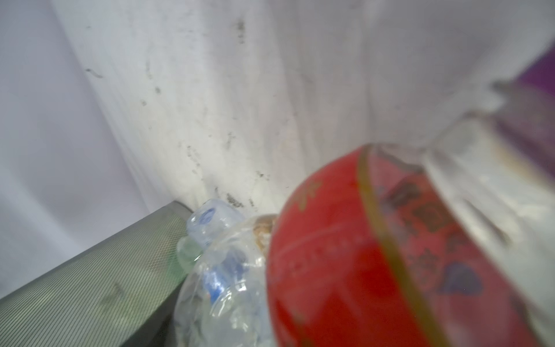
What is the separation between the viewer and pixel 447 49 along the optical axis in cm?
6.8

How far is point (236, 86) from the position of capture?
0.139 meters

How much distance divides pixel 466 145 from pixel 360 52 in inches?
2.12

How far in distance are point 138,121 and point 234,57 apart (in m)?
0.250

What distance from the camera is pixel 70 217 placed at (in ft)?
1.450

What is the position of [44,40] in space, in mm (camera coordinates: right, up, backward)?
(-381, 197, -322)

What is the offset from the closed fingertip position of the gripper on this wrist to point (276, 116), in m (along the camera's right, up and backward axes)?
(0.002, 0.082, -0.035)

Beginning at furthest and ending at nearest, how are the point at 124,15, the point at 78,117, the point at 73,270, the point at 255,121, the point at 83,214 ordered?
the point at 83,214 → the point at 78,117 → the point at 73,270 → the point at 124,15 → the point at 255,121

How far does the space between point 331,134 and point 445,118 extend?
0.159 feet

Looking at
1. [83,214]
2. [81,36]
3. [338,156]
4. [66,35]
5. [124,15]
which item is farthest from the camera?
[83,214]

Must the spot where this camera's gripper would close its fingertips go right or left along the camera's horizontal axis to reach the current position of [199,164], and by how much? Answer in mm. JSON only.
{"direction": "left", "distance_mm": 88}

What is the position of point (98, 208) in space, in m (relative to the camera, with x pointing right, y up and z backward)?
(-0.433, -0.094, -0.479)

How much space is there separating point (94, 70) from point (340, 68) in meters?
0.405

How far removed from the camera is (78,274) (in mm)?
234

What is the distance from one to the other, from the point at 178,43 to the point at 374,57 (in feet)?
0.493

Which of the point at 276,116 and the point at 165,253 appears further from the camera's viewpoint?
the point at 165,253

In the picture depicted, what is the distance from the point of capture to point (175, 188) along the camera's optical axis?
0.335 metres

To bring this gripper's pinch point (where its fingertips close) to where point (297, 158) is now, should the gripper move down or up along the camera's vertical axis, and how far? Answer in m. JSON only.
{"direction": "up", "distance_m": 0.057}

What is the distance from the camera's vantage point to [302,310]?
7.1cm

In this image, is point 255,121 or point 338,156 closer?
point 338,156

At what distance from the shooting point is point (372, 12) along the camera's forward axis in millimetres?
76

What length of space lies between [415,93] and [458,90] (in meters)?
0.013

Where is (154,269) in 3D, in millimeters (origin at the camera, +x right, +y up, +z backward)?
(-157, -126, -256)

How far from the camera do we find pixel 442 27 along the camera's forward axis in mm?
67

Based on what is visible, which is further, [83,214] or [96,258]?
[83,214]

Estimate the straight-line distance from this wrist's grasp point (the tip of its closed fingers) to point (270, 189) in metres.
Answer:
0.081

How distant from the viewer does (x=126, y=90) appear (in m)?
0.273
